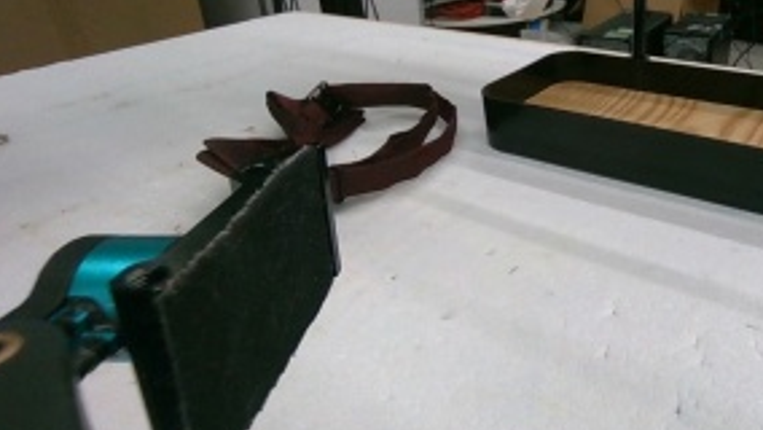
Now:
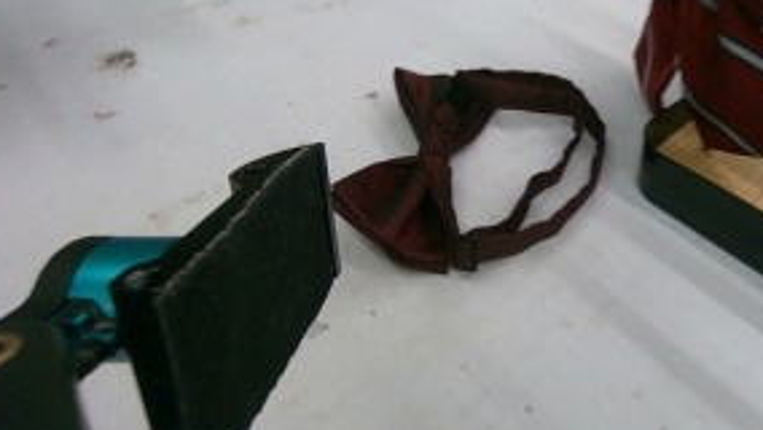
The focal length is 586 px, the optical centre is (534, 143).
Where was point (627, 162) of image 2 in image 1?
[477, 134]
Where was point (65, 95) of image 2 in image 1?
out of view
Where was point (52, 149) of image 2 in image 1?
out of view
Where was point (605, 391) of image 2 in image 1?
[463, 255]
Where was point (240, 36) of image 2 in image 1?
[120, 112]
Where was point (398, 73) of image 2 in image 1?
[269, 94]
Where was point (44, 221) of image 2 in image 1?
out of view
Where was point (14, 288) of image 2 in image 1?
out of view
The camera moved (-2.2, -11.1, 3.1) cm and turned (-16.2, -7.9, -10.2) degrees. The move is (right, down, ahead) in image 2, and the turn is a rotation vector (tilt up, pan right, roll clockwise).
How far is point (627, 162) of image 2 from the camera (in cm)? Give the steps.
Match in image 1: (477, 134)
Lens distortion: small
Without the rotation = (477, 134) rotated by (16.2, 7.9, 10.2) degrees = (575, -39)
Shift in y = -39 - 162 = -201 px
Pixels from centre = -39 - 143 = -182 px
Depth = (focal length * move down - pixels from centre * move ahead) / shift = (586 * (-11.1) - (-182) * 3.1) / (-201) = (-6504.6 - (-564.2)) / (-201) = -5940.4 / (-201) = 29.6 cm
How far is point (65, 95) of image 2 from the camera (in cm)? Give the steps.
Match in image 1: out of view, so can't triangulate
Depth by eye ~ 31.5 cm
